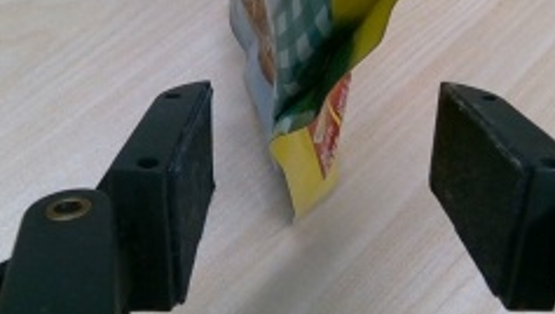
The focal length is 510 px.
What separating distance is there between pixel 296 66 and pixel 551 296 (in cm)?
5.9

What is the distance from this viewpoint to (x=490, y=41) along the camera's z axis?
19.5 centimetres

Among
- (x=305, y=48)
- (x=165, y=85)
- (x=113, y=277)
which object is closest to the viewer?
(x=113, y=277)

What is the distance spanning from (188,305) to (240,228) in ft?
0.084

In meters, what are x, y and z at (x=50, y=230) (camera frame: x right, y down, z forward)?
(-0.030, 0.010, 0.069)

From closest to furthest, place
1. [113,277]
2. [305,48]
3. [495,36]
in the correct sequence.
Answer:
1. [113,277]
2. [305,48]
3. [495,36]

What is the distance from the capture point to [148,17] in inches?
7.20

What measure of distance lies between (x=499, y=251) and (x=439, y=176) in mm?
28

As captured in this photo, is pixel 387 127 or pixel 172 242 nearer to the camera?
pixel 172 242

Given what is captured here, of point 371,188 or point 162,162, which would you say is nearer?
point 162,162

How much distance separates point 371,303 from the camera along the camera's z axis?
146 millimetres

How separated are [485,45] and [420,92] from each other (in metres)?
0.039

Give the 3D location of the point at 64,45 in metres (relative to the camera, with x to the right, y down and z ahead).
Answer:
(-0.073, -0.038, 0.174)

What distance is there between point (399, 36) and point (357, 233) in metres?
0.081

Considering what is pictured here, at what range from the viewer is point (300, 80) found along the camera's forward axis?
3.80 inches

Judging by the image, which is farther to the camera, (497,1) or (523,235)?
(497,1)

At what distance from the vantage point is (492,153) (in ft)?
0.274

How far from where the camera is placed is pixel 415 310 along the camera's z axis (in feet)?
0.480

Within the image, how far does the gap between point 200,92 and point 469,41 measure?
0.438 feet

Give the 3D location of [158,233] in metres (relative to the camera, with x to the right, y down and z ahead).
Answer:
(-0.018, 0.012, 0.079)

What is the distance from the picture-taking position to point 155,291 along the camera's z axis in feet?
0.274

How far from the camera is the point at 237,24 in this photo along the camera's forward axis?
176mm

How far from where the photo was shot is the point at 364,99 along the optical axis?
17.6cm
